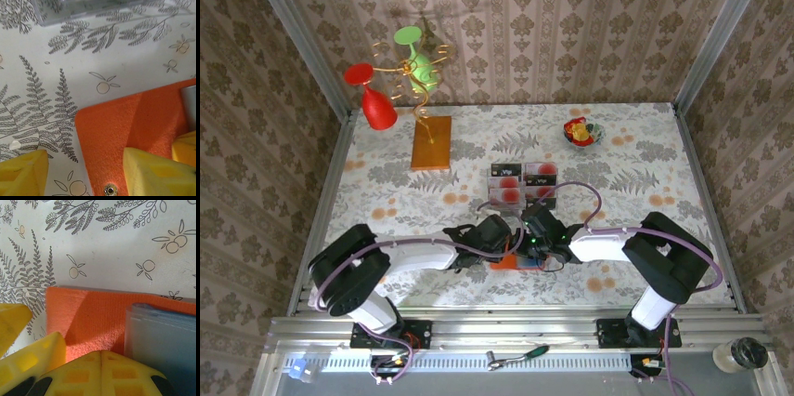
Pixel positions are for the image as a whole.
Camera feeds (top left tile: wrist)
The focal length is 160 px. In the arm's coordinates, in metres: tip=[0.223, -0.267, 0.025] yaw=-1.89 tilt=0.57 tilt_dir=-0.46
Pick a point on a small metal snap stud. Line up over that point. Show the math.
Small metal snap stud: at (110, 190)
Spot straight below the gripper: (84, 153)
Error right in the image ≈ 0.016 m
Error up in the image ≈ -0.023 m
Image right, in the arm's axes = (cos(yaw), sin(yaw)) = (cos(-1.89), sin(-1.89)) = (-0.314, -0.949)
Image up, in the arm's axes = (-sin(yaw), cos(yaw)) = (0.949, -0.314)
Move = error right × image right + error up × image up = 0.016 × (-0.314, -0.949) + (-0.023) × (0.949, -0.314) = (-0.027, -0.008) m
Target = tip + move = (0.223, -0.267) + (-0.027, -0.008) = (0.196, -0.275) m
Length of the move = √((-0.027)² + (-0.008)²) = 0.028 m
Lined up before the move (within 0.02 m)? 0.028 ≥ 0.02, so no
